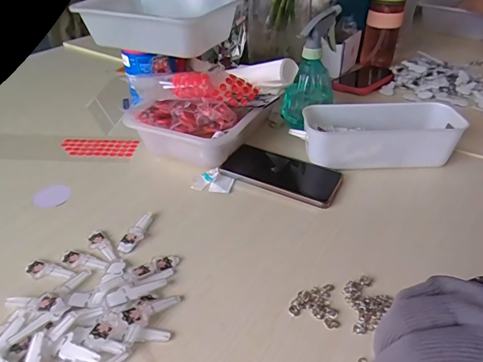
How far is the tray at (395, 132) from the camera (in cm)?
54.3
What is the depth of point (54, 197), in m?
0.505
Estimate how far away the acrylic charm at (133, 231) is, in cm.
44.0
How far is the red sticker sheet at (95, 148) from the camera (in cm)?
60.6
